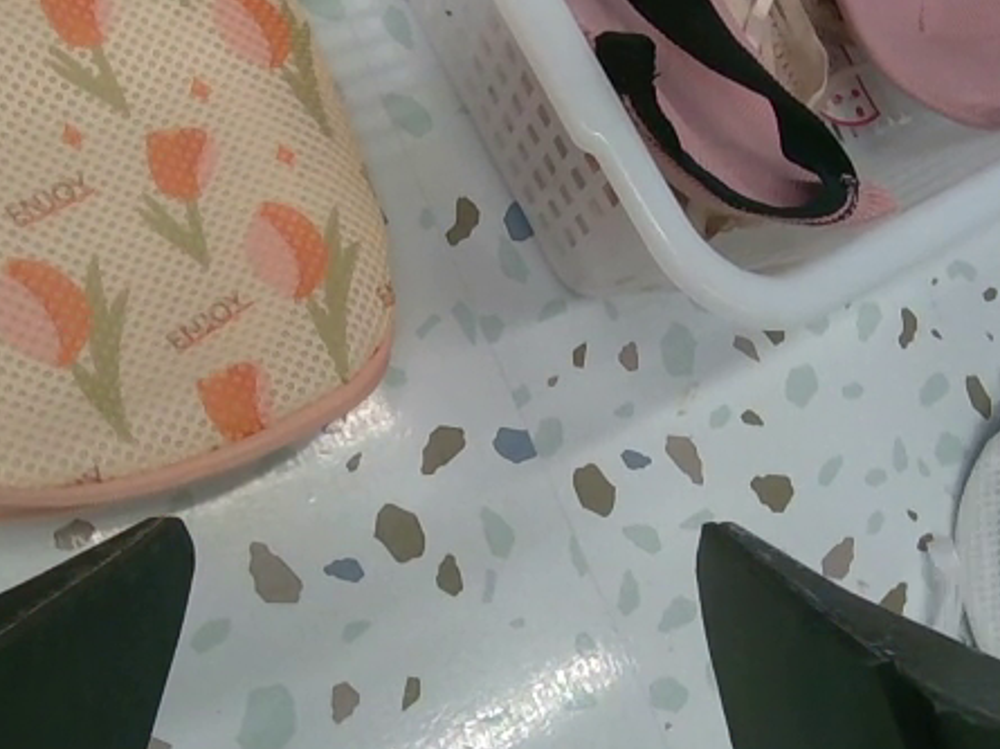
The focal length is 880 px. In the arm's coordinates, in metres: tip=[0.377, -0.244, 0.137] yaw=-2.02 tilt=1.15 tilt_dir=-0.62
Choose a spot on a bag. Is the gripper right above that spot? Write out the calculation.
Bag: pixel (75, 239)
Going straight down, the gripper lands at: (310, 583)
Error right in the picture ~ -0.073 m
Error up in the picture ~ 0.084 m
Picture right, in the arm's axes = (cos(yaw), sin(yaw)) = (cos(-2.02), sin(-2.02)) = (-0.434, -0.901)
Picture up, in the arm's axes = (-sin(yaw), cos(yaw)) = (0.901, -0.434)
Move = error right * picture right + error up * picture up = -0.073 * (-0.434, -0.901) + 0.084 * (0.901, -0.434) = (0.107, 0.029) m
Goal = tip + move = (0.377, -0.244) + (0.107, 0.029) = (0.484, -0.215) m
Length of the move = sqrt(0.107**2 + 0.029**2) = 0.111 m
Lined up (within 0.02 m)? 0.111 >= 0.02, so no
